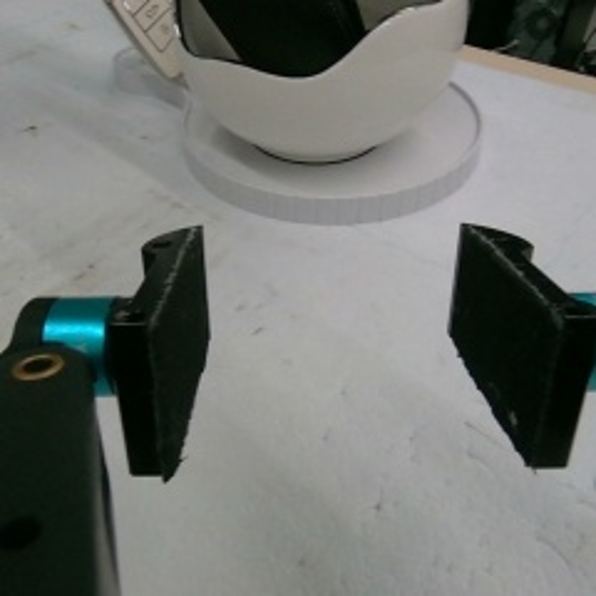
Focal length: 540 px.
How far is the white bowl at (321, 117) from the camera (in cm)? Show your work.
True size ≈ 10.8 cm
Edge pixels: (210, 112), (450, 70)
Size in the image = √((450 − 210)² + (112 − 70)²) = 244 px
Depth = focal length × true size / size in the image = 540 × 10.8 / 244 = 23.9 cm
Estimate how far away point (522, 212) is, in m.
0.258
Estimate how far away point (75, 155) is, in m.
0.308
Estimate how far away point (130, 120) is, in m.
0.334
